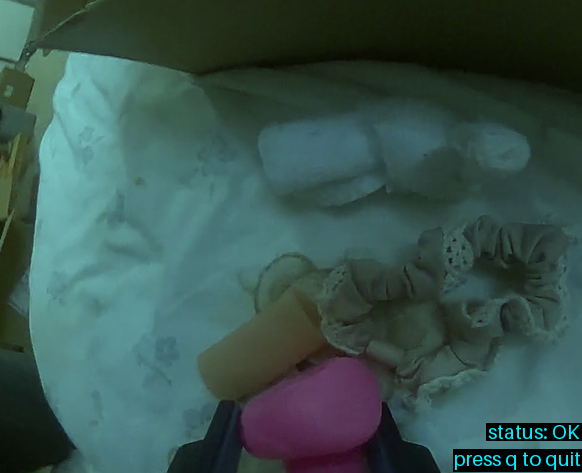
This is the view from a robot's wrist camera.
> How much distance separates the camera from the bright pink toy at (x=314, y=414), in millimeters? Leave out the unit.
93
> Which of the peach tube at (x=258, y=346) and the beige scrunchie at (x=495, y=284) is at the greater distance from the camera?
peach tube
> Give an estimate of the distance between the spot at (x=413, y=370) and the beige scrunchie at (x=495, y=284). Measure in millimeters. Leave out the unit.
37
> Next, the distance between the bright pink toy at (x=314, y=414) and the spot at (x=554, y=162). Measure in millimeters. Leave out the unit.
105
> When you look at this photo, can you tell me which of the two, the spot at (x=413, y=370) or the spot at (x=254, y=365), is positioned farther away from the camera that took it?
spot at (x=254, y=365)
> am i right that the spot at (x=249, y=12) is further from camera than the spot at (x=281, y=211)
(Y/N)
N
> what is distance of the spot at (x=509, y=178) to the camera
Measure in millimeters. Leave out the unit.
107
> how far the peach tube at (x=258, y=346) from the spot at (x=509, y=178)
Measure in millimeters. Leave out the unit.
104
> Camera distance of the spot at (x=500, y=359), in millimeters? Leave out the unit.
100
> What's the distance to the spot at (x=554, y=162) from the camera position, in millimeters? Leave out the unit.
98
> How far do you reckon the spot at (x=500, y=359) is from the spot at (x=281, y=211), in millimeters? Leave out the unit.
94
